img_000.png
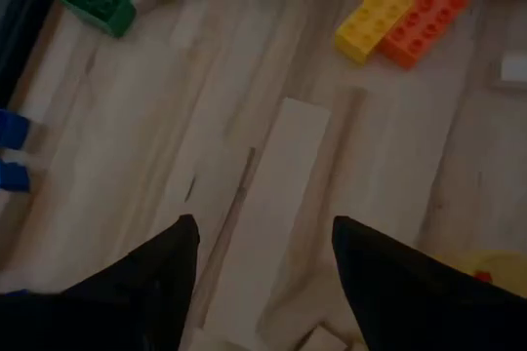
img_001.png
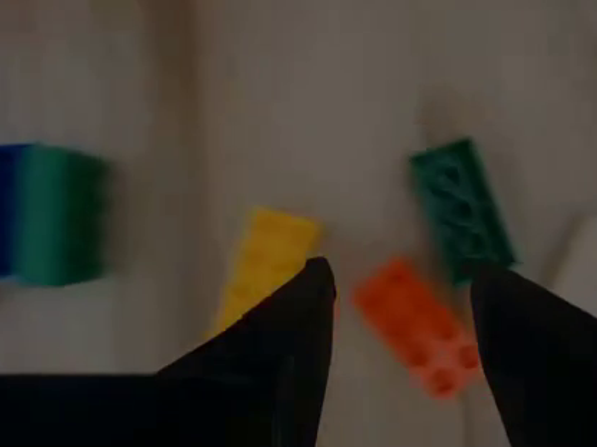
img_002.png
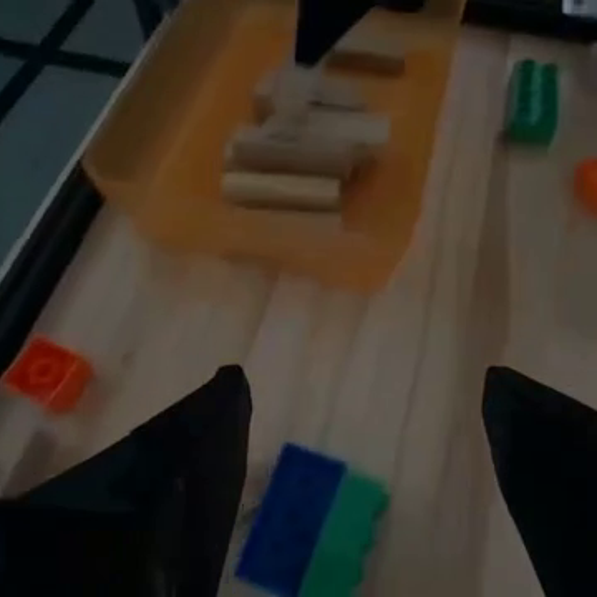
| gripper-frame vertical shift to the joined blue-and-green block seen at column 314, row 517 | 11.9cm down |
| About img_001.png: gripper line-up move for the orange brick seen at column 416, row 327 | 1.2cm to the right / 6.9cm down |
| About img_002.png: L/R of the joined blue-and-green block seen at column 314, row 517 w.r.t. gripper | Left |
